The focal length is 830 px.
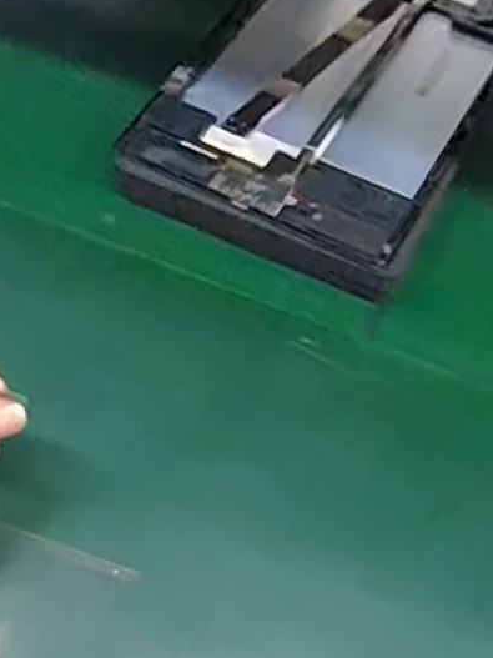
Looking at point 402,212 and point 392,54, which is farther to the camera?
point 392,54

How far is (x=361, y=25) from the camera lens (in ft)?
1.59

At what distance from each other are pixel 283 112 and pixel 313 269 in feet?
0.30

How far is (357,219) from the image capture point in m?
0.41

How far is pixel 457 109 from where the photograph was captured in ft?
1.48

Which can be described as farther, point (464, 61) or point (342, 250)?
point (464, 61)

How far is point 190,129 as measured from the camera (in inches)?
16.94

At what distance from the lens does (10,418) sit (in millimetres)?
301

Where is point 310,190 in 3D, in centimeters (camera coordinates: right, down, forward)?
(3.0, -6.6, 41.4)

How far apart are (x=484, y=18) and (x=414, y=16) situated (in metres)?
0.04

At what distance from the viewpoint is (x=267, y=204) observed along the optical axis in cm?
40.9

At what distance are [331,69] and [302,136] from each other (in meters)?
0.05

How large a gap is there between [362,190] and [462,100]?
85 millimetres

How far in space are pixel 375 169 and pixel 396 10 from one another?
0.12 meters

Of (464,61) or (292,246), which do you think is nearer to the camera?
(292,246)

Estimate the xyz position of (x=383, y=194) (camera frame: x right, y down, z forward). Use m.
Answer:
(0.065, -0.064, 0.414)

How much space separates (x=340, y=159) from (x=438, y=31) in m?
0.12

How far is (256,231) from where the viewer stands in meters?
0.41

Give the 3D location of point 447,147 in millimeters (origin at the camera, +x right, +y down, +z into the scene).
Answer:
(100, -90, 437)

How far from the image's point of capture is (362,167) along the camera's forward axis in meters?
0.42

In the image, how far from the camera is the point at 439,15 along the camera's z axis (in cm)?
49.2
